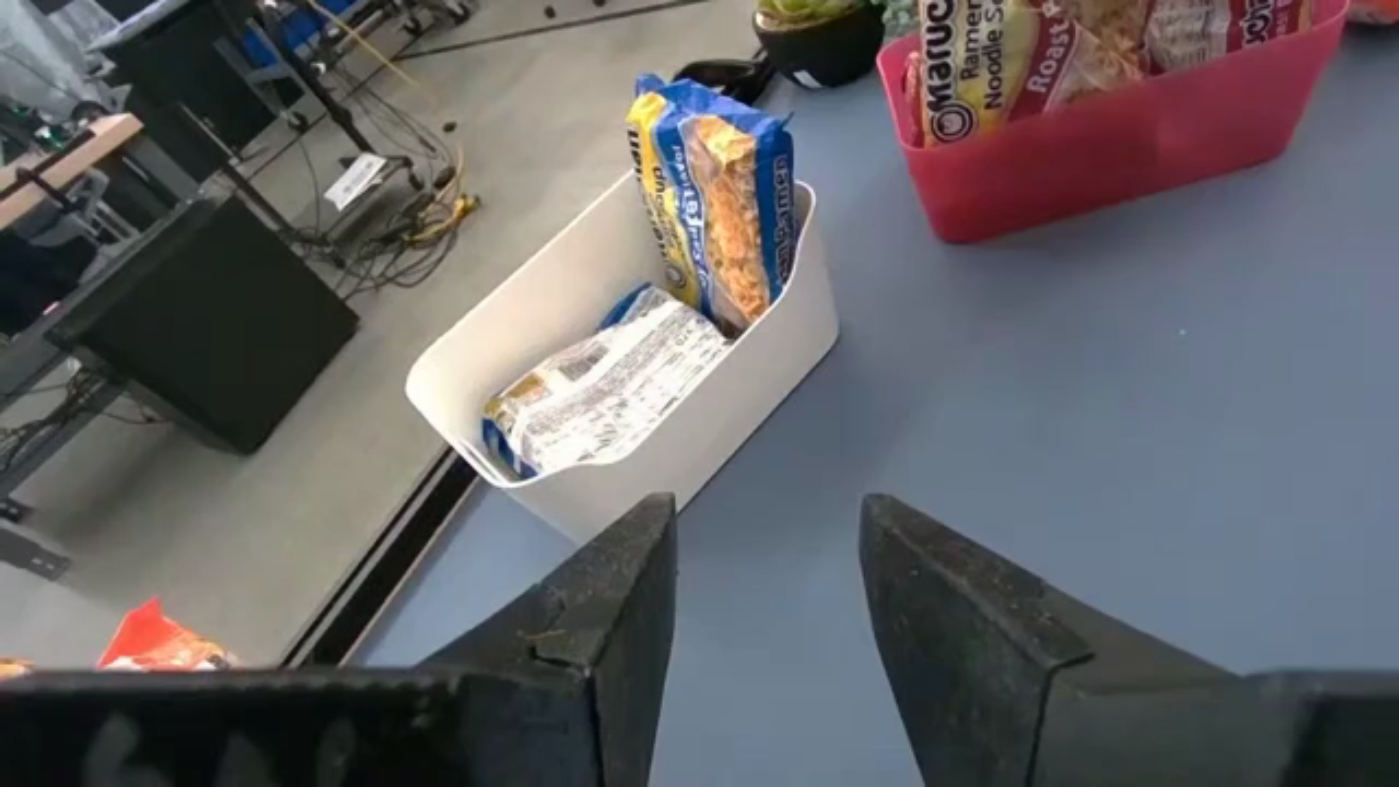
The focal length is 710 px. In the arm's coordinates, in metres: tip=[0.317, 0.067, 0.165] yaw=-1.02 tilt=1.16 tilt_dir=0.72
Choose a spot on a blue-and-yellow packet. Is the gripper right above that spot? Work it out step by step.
Blue-and-yellow packet: at (711, 197)
Spot straight below the gripper: below the image
Error right in the image ≈ -0.035 m
Error up in the image ≈ 0.230 m
Image right, in the arm's axes = (cos(yaw), sin(yaw)) = (cos(-1.02), sin(-1.02)) = (0.523, -0.852)
Image up, in the arm's axes = (-sin(yaw), cos(yaw)) = (0.852, 0.523)
Move = error right · image right + error up · image up = -0.035 · (0.523, -0.852) + 0.230 · (0.852, 0.523) = (0.178, 0.150) m
Goal = tip + move = (0.317, 0.067) + (0.178, 0.150) = (0.495, 0.217) m
Distance to move = √(0.178² + 0.150²) = 0.233 m
Lined up (within 0.02 m)? 0.233 ≥ 0.02, so no
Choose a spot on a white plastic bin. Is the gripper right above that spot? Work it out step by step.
White plastic bin: at (744, 405)
Spot straight below the gripper: below the image
Error right in the image ≈ -0.047 m
Error up in the image ≈ 0.172 m
Image right, in the arm's axes = (cos(yaw), sin(yaw)) = (cos(-1.02), sin(-1.02)) = (0.523, -0.852)
Image up, in the arm's axes = (-sin(yaw), cos(yaw)) = (0.852, 0.523)
Move = error right · image right + error up · image up = -0.047 · (0.523, -0.852) + 0.172 · (0.852, 0.523) = (0.122, 0.130) m
Goal = tip + move = (0.317, 0.067) + (0.122, 0.130) = (0.439, 0.197) m
Distance to move = √(0.122² + 0.130²) = 0.178 m
Lined up (within 0.02 m)? 0.178 ≥ 0.02, so no
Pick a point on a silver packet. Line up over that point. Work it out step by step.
Silver packet: at (602, 383)
Spot straight below the gripper: below the image
Error right in the image ≈ -0.118 m
Error up in the image ≈ 0.199 m
Image right, in the arm's axes = (cos(yaw), sin(yaw)) = (cos(-1.02), sin(-1.02)) = (0.523, -0.852)
Image up, in the arm's axes = (-sin(yaw), cos(yaw)) = (0.852, 0.523)
Move = error right · image right + error up · image up = -0.118 · (0.523, -0.852) + 0.199 · (0.852, 0.523) = (0.108, 0.205) m
Goal = tip + move = (0.317, 0.067) + (0.108, 0.205) = (0.425, 0.272) m
Distance to move = √(0.108² + 0.205²) = 0.232 m
Lined up already (within 0.02 m)? 0.232 ≥ 0.02, so no
